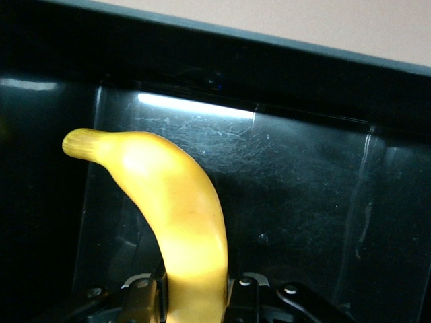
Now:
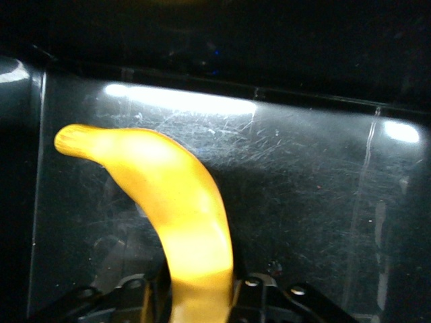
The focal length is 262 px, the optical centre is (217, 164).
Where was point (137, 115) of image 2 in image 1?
[165, 119]
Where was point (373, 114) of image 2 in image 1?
[341, 125]
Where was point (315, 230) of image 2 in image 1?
[294, 211]
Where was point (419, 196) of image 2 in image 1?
[374, 188]
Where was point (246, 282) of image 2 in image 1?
on the gripper
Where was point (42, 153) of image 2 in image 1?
hidden
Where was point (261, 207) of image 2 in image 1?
[254, 191]
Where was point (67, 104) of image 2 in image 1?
[114, 109]
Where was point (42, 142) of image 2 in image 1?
hidden
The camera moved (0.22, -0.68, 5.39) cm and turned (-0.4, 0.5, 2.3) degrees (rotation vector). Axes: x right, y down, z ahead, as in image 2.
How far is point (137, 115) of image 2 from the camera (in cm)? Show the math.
Match in image 1: (165, 119)
Lens distortion: small
Corrected for the turn = (165, 119) rotated by (0.4, -0.5, -2.3) degrees = (161, 119)
Disparity in x = 161 − 137 = 24 px
Pixels from centre = 161 − 217 = -56 px
Depth = (focal length × move right − pixels from centre × move ahead) ÷ disparity = (262 × 0.22 − (-56) × 5.39) ÷ 24 = (57.64 − (-301.84)) ÷ 24 = 359.48 ÷ 24 = 15.0 cm
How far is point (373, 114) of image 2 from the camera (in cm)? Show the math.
Match in image 1: (341, 125)
Lens distortion: small
Corrected for the turn = (341, 125) rotated by (0.4, -0.5, -2.3) degrees = (337, 118)
Disparity in x = 337 − 373 = -36 px
Pixels from centre = 337 − 217 = 120 px
Depth = (focal length × move right − pixels from centre × move ahead) ÷ disparity = (262 × 0.22 − 120 × 5.39) ÷ (-36) = (57.64 − 646.8) ÷ (-36) = -589.16 ÷ (-36) = 16.4 cm
